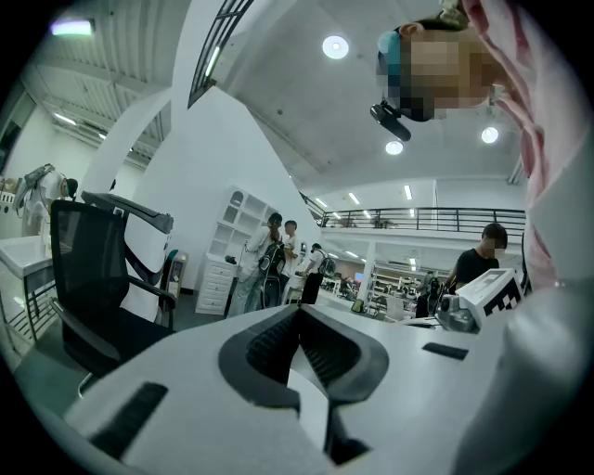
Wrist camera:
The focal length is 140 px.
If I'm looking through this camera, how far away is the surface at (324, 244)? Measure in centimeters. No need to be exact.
Its depth is about 587 centimeters.
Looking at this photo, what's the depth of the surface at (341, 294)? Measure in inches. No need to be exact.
That's 224 inches.
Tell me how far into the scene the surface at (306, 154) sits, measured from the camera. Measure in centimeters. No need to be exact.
Depth: 599 centimeters.
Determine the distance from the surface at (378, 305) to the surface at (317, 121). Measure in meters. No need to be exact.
About 6.68 meters apart.
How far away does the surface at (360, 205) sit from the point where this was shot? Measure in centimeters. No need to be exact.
Looks like 660 centimeters.
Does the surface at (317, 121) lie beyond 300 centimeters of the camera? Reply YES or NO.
YES.
